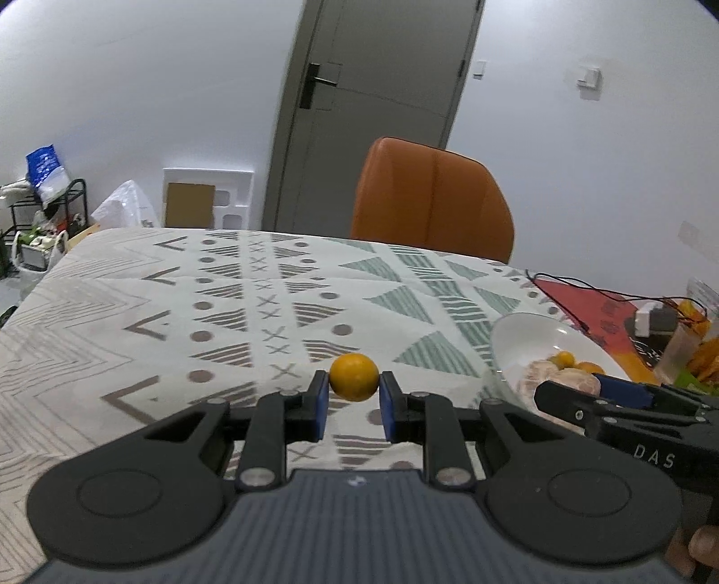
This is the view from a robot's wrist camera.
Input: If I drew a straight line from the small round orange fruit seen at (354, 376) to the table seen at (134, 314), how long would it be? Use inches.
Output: 9.0 in
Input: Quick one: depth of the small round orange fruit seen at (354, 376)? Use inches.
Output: 5.7 in
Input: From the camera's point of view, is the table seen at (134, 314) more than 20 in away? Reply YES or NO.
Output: NO
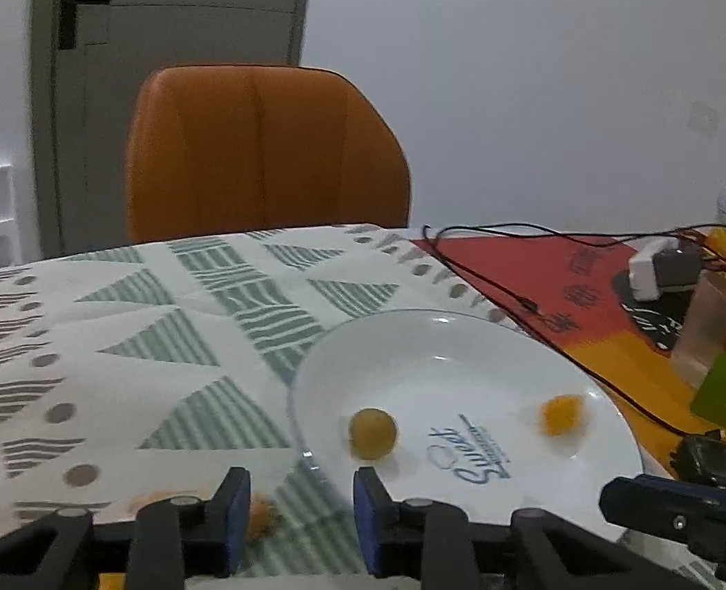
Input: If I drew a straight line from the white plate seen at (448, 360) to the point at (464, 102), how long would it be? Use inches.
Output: 36.2 in
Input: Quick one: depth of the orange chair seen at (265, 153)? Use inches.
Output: 30.4 in
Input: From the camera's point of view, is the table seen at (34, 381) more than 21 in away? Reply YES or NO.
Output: NO
